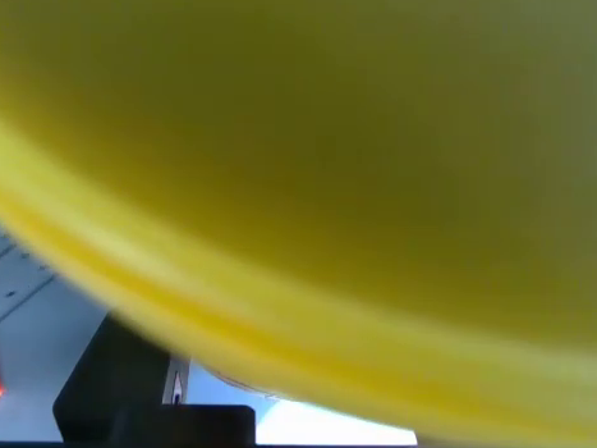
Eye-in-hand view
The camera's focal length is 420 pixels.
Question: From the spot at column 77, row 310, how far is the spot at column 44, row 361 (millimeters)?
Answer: 35 mm or so.

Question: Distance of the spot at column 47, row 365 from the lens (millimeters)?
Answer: Somewhere near 240 mm.

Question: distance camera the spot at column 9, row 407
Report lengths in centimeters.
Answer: I'd estimate 22.7 cm.

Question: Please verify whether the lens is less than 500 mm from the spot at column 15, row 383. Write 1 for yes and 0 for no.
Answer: 1

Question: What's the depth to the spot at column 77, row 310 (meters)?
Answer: 0.257 m from the camera.

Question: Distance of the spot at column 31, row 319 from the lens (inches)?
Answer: Estimated at 9.8 in.

